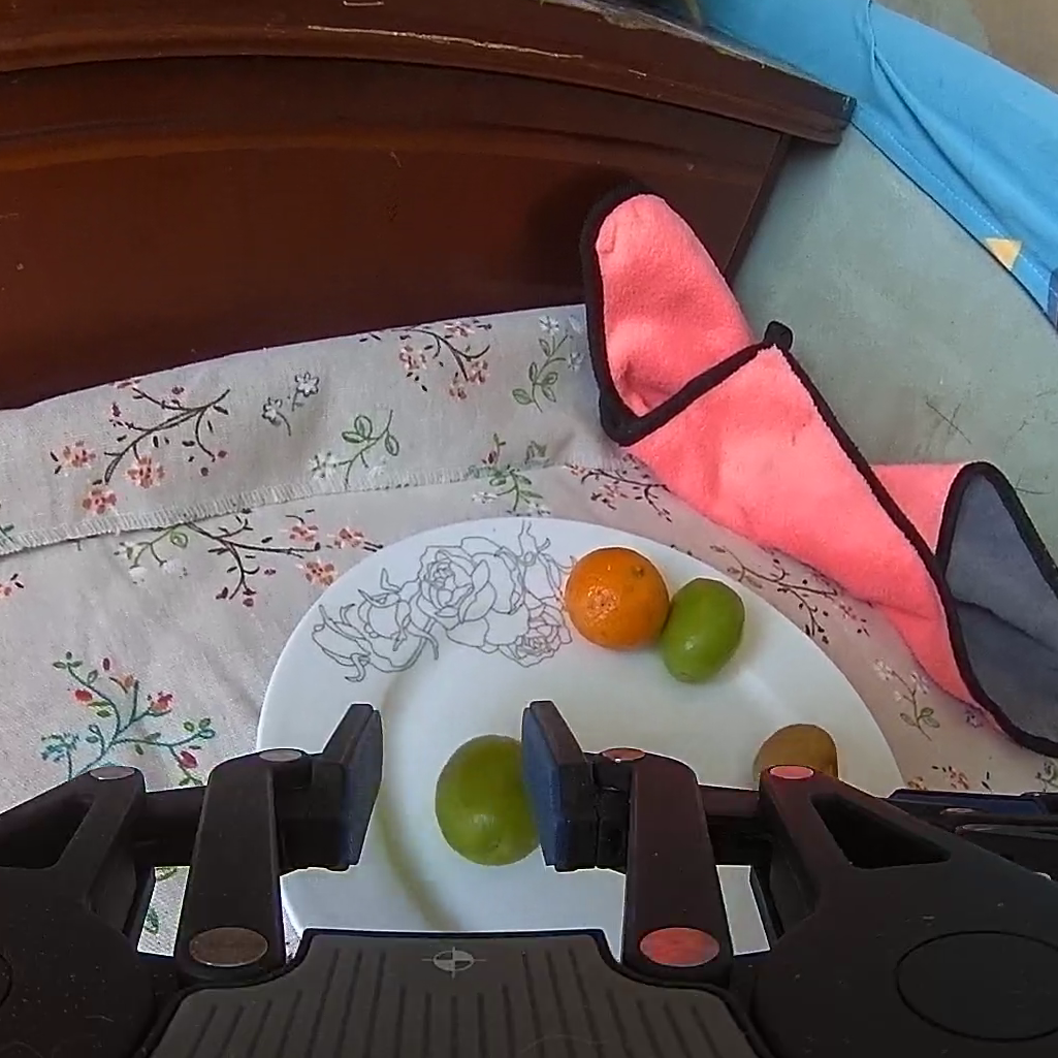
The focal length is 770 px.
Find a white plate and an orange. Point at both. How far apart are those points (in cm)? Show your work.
White plate: at (446, 632), depth ≈ 23.6 cm
Orange: at (612, 589), depth ≈ 23.6 cm
Gap in the image plane ≈ 5.3 cm
Depth gap = 23.6 - 23.6 = 0.0 cm
Total distance = √(gap in the image plane² + depth gap²) = √(5.3² + 0.0²) = 5.3 cm
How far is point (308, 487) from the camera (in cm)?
27.9
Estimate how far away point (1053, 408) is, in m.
0.26
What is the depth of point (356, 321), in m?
0.29
